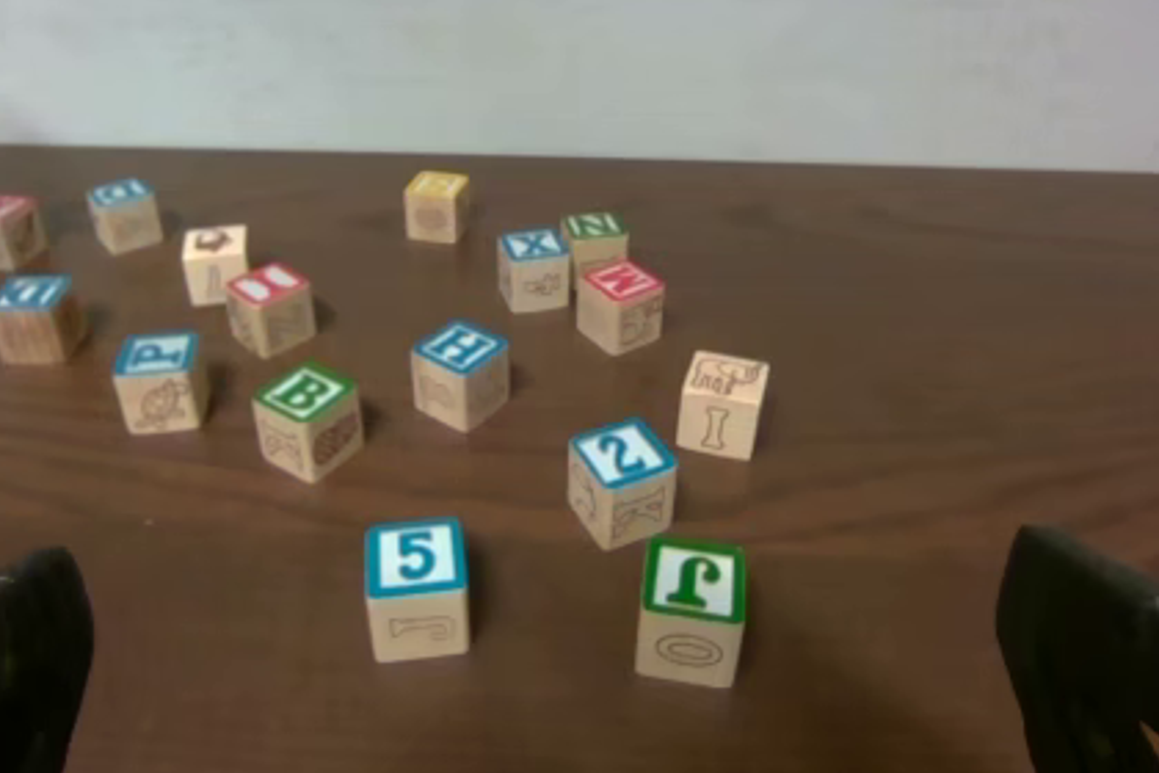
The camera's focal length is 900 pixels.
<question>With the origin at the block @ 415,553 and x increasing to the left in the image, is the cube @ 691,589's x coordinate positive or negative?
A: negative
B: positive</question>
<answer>A</answer>
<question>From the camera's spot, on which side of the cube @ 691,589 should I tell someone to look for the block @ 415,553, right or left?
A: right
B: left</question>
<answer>B</answer>
